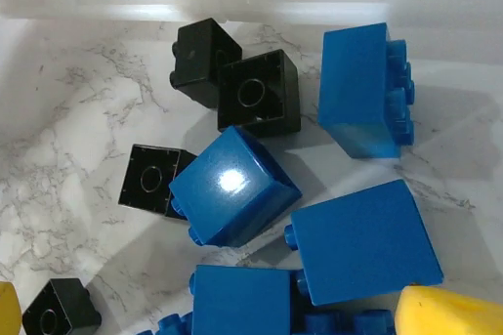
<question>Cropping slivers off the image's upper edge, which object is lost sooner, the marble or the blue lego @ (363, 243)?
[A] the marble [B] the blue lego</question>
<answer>[A]</answer>
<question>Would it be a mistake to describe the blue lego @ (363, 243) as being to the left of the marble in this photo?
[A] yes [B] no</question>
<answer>[A]</answer>
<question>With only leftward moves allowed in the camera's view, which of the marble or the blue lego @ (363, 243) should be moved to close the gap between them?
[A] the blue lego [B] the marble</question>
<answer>[A]</answer>
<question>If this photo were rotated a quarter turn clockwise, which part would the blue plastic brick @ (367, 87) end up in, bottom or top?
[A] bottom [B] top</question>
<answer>[A]</answer>
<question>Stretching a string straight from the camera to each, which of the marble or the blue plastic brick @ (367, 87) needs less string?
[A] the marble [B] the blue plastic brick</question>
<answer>[B]</answer>
